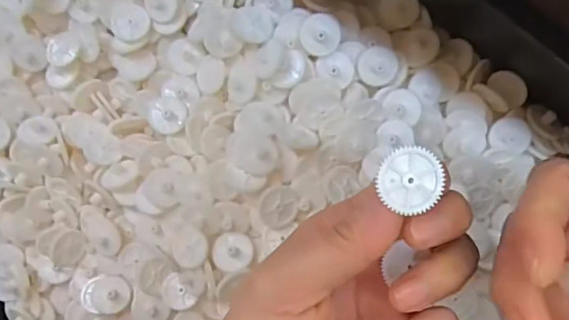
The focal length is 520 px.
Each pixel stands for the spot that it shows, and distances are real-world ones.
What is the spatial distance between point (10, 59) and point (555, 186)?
1.000ft

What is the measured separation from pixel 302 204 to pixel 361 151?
0.137 feet

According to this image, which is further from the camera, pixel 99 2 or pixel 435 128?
pixel 99 2

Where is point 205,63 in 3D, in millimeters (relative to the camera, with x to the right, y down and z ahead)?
(-45, -56, 306)

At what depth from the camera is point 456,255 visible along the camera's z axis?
0.616ft

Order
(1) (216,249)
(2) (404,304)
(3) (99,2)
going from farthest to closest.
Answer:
(3) (99,2) > (1) (216,249) > (2) (404,304)

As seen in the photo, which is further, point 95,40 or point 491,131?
point 95,40

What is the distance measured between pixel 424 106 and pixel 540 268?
0.454 ft

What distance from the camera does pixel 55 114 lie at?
32.4 centimetres

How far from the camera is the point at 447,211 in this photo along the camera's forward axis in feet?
0.59

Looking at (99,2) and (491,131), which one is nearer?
(491,131)

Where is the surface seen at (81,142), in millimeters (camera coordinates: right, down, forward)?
(-117, -10, 306)

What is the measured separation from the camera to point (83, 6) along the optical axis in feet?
1.02

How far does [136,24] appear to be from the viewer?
0.992ft

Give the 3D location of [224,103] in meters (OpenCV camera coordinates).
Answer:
(-0.034, -0.032, 0.301)

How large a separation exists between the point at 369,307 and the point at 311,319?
0.04 metres

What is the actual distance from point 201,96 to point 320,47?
0.07 meters

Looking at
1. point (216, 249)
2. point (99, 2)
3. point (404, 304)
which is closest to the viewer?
point (404, 304)

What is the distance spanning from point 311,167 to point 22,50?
0.623ft

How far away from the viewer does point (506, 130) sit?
0.28 m

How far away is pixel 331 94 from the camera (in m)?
0.28

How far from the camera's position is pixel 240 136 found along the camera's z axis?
275 millimetres

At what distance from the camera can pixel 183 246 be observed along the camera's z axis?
11.01 inches
